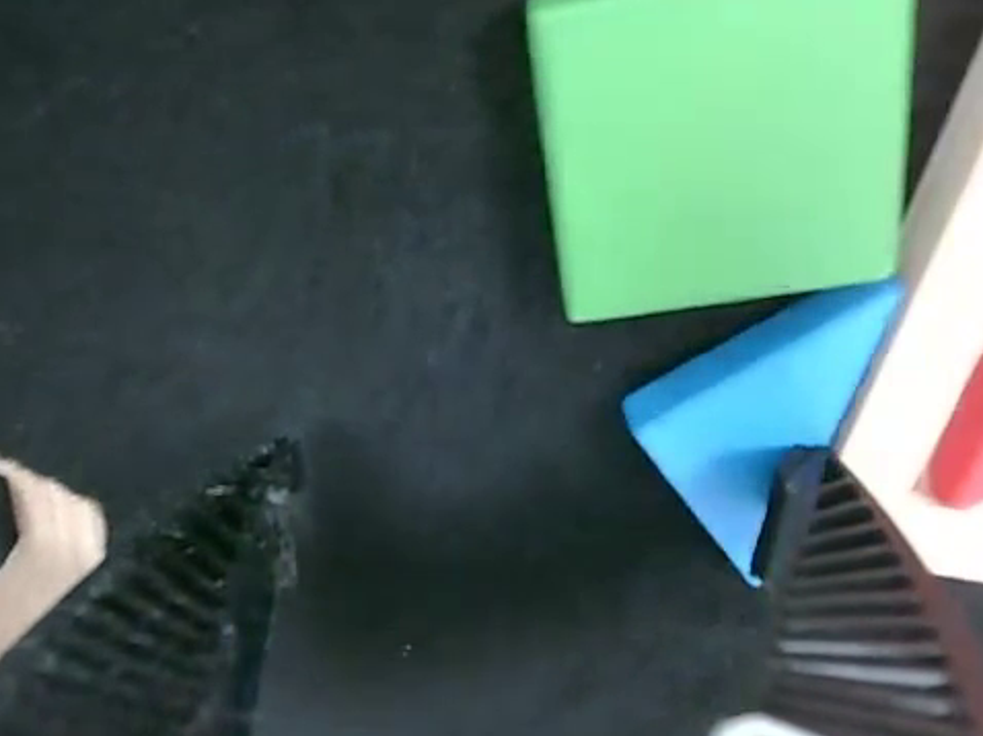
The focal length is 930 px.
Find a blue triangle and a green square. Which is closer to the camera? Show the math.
Blue triangle: pixel (755, 428), depth ≈ 11.7 cm
Green square: pixel (726, 116), depth ≈ 9.5 cm
Comparison: 9.5 < 11.7
Answer: green square
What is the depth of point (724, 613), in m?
0.142
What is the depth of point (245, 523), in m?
0.109
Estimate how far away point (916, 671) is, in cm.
8.3
